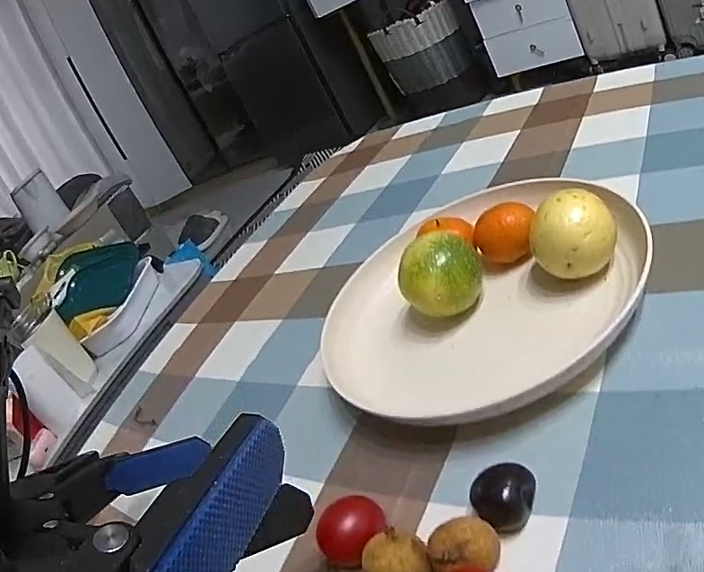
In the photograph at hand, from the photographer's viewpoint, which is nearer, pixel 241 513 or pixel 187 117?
pixel 241 513

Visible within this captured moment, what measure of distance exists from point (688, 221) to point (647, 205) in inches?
1.55

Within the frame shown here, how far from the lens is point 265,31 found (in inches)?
95.34

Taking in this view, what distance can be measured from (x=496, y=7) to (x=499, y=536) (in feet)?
6.96

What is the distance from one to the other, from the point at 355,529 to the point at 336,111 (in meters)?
2.49

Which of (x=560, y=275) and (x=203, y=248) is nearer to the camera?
(x=560, y=275)

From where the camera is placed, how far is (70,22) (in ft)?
10.39

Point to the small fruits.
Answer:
(445, 565)

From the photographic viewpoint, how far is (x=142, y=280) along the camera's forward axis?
101.1 centimetres

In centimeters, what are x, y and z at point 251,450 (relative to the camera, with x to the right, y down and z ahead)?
(-2.1, 3.1, 10.3)

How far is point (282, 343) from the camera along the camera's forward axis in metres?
0.44

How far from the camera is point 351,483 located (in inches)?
11.15

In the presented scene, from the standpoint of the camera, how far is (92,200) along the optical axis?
165.8 cm

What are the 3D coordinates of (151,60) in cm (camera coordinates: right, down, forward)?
(-137.3, -138.6, 318.3)

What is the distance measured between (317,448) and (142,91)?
3.60 metres

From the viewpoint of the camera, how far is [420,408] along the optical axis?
0.943 feet

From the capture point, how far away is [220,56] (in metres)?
2.72

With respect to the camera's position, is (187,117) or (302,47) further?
(187,117)
